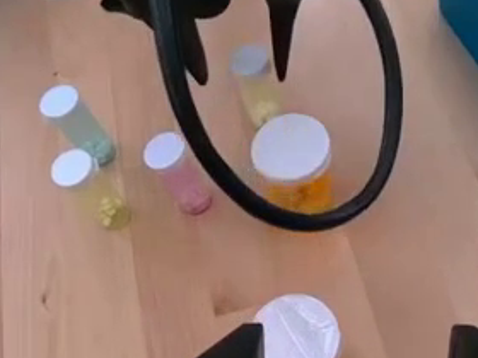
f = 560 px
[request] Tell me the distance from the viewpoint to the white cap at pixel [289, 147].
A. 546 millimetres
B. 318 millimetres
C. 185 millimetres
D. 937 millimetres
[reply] B. 318 millimetres
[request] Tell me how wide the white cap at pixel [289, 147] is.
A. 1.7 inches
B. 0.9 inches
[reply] A. 1.7 inches
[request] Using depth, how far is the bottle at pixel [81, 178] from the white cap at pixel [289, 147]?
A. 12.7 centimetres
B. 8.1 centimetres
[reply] A. 12.7 centimetres
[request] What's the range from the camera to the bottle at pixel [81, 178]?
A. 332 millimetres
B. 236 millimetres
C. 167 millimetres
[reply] A. 332 millimetres
